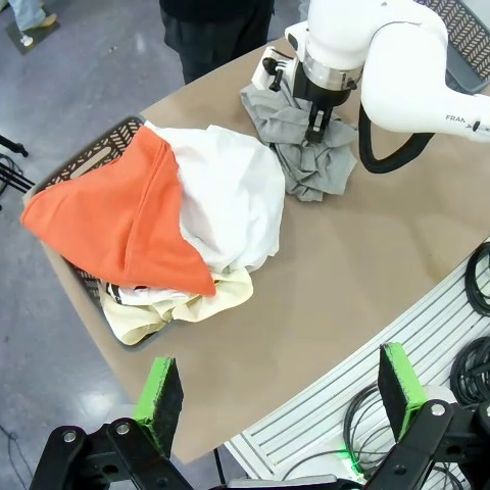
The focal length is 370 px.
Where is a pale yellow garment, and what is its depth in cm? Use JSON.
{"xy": [133, 322], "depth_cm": 46.2}
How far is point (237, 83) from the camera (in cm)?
68.5
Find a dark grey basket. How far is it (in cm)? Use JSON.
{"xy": [477, 58], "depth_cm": 70.8}
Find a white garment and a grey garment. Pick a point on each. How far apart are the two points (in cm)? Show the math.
White garment: pixel (230, 174), depth ≈ 50.1 cm
Grey garment: pixel (316, 168), depth ≈ 63.5 cm
Difference across the image ≈ 14.4 cm
Depth difference = 63.5 − 50.1 = 13.4 cm
Distance = √(difference across the image² + depth difference²) = √(14.4² + 13.4²) = 19.7 cm
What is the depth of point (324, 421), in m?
0.730
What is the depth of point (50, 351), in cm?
138.8
